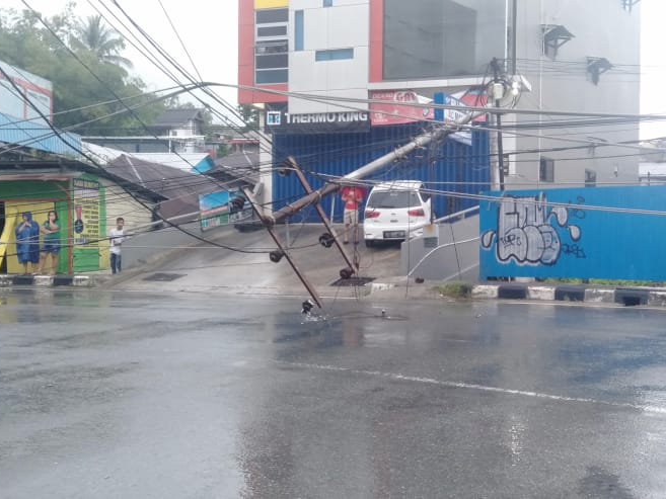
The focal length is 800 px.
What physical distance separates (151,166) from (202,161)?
3.03 meters

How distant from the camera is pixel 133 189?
21565 mm

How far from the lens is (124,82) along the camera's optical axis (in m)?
46.1

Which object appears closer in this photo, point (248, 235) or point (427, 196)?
point (427, 196)

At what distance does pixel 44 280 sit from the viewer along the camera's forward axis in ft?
73.4

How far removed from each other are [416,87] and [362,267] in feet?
28.3

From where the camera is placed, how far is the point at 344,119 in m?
26.4

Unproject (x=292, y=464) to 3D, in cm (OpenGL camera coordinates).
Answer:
(-27, -143, -537)

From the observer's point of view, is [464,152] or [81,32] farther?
[81,32]

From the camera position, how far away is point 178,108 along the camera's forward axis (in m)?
61.1

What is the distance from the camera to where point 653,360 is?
8.81m

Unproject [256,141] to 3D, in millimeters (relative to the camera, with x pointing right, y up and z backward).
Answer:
(-1769, 2544, -18943)

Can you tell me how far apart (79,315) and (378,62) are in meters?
15.7

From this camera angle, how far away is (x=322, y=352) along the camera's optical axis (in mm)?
9801

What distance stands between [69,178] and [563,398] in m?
18.4

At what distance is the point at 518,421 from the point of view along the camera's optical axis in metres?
6.29

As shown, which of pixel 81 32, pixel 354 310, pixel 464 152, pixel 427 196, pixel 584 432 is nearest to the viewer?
pixel 584 432

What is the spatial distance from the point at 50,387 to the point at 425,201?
46.4ft

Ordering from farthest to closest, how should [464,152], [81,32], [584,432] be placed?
[81,32], [464,152], [584,432]

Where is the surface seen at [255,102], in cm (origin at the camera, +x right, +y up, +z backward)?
(-273, 524, -2880)

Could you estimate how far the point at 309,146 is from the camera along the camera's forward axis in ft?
92.9

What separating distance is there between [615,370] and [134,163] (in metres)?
21.2

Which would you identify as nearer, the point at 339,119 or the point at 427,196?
the point at 427,196
